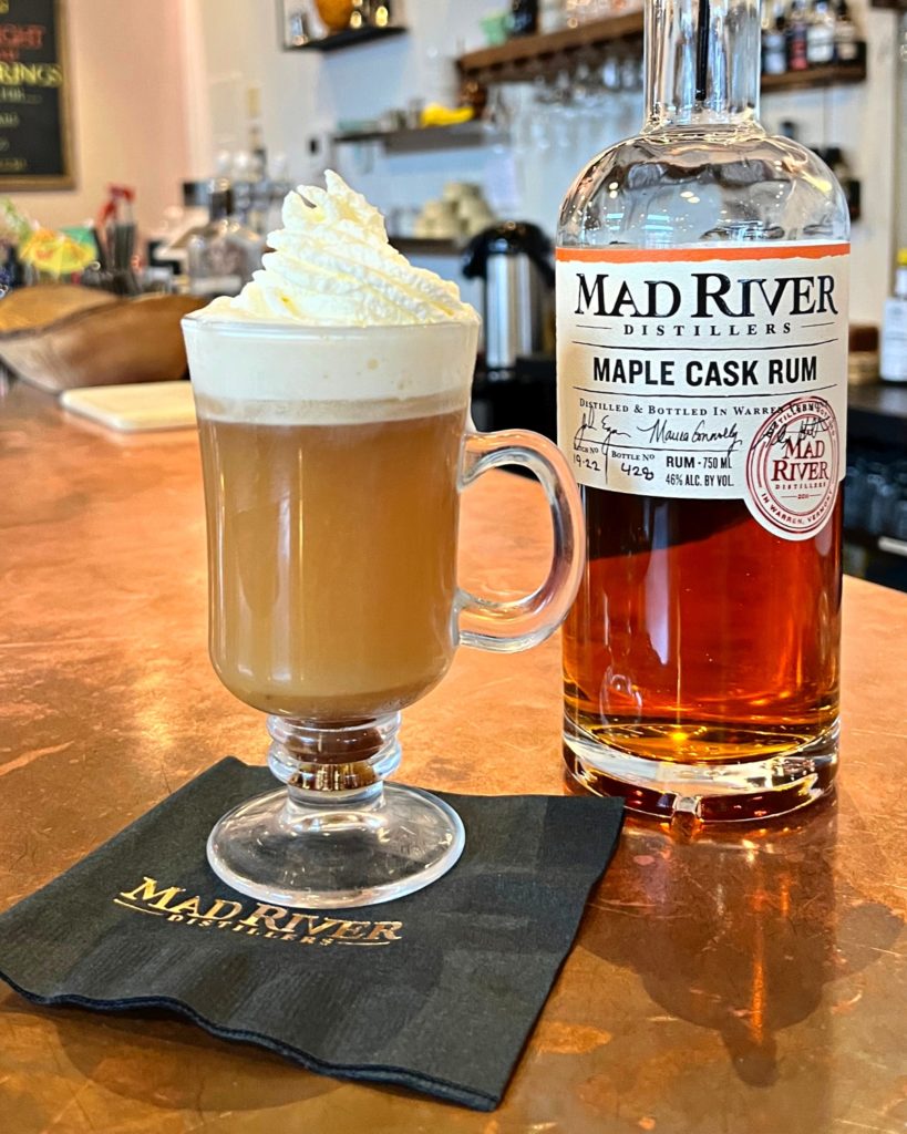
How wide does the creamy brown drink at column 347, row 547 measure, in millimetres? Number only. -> 99
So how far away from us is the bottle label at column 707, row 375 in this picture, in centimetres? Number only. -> 55.2
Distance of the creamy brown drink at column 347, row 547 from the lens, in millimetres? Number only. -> 550
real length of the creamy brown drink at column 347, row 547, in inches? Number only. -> 7.6
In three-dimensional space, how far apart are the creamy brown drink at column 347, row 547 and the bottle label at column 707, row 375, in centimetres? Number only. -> 10.7
